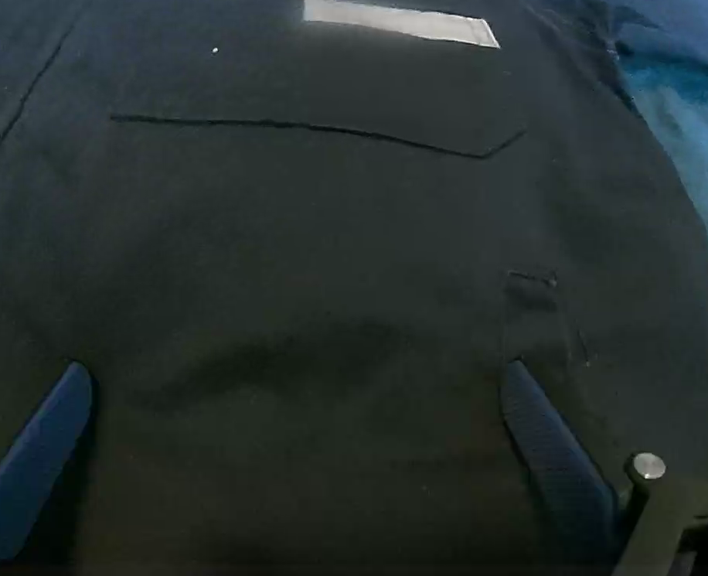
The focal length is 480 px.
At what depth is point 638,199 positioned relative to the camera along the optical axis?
0.421 feet

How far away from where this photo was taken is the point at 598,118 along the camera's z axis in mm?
145

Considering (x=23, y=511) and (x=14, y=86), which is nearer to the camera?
(x=23, y=511)

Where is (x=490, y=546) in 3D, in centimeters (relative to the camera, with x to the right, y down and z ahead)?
(3.0, 5.5, 8.7)

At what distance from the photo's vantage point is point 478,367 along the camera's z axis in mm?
103

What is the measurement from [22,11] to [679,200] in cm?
25.8

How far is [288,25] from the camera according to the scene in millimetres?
142

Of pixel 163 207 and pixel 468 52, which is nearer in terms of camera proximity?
pixel 163 207

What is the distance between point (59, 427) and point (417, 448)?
0.238ft

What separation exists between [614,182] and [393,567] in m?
0.123

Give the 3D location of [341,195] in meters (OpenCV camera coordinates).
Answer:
(-0.003, -0.022, 0.113)

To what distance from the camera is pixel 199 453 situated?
8.8 cm

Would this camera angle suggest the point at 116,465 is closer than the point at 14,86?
Yes

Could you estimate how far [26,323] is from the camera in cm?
8.9

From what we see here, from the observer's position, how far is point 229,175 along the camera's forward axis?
0.110 metres

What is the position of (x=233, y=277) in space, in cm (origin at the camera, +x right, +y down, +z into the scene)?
(-2.7, -0.2, 10.1)

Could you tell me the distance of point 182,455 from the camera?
0.088 m

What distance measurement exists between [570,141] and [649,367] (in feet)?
0.245

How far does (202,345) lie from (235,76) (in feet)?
0.263

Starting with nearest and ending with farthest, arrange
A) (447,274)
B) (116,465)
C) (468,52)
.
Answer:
(116,465) → (447,274) → (468,52)

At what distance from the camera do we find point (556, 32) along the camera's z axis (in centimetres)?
17.0

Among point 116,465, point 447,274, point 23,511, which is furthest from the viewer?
point 447,274

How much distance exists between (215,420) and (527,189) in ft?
0.326
